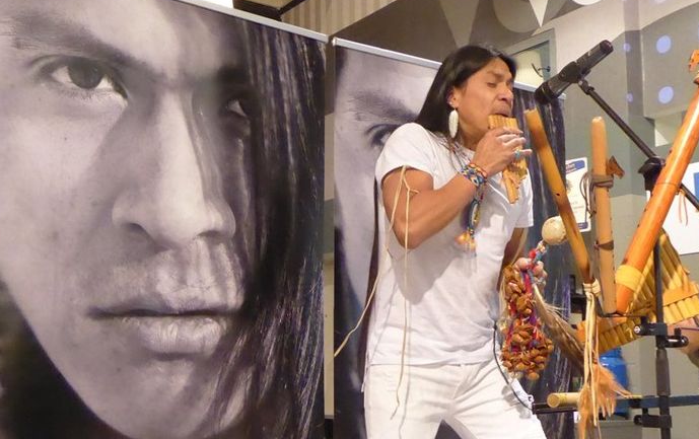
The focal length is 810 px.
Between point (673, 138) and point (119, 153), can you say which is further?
point (673, 138)

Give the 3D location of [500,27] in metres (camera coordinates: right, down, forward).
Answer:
(0.85, -1.08, 4.58)

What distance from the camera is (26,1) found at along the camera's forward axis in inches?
81.6

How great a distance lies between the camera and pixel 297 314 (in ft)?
8.07

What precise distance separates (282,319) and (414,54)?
3.22 meters

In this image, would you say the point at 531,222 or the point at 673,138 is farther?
the point at 673,138

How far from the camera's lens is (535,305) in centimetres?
216

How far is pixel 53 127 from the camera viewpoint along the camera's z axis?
208cm

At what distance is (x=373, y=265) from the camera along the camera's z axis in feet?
8.69

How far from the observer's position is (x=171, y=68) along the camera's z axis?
7.54 ft

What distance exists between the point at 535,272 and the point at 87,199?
1207 millimetres

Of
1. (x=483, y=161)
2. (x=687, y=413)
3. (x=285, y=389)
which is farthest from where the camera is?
(x=687, y=413)

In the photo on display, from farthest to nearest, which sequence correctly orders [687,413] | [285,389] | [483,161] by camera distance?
[687,413], [285,389], [483,161]

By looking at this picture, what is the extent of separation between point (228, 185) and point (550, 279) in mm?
1517

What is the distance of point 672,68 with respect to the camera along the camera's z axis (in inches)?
147

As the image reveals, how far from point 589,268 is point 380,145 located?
922mm

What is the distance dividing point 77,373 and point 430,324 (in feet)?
2.96

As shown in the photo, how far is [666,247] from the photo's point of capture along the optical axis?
2.19m

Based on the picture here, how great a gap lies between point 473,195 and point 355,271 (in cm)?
75

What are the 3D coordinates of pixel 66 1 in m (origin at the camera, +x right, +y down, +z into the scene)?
(-0.75, -0.58, 2.14)

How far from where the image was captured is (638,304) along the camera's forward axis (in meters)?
2.08

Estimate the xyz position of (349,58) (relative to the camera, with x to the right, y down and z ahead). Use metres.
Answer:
(0.00, -0.54, 2.73)

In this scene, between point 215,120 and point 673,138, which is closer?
point 215,120
